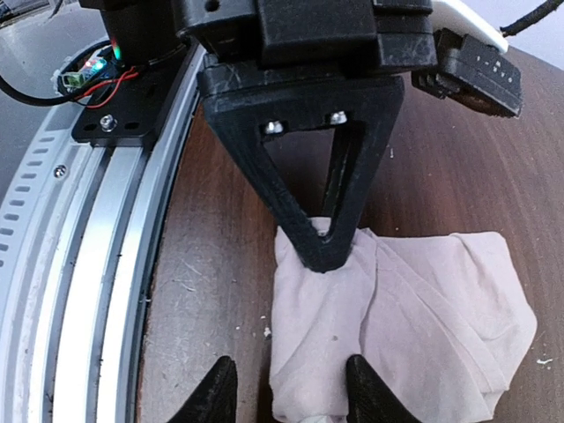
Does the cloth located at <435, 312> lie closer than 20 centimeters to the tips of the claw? Yes
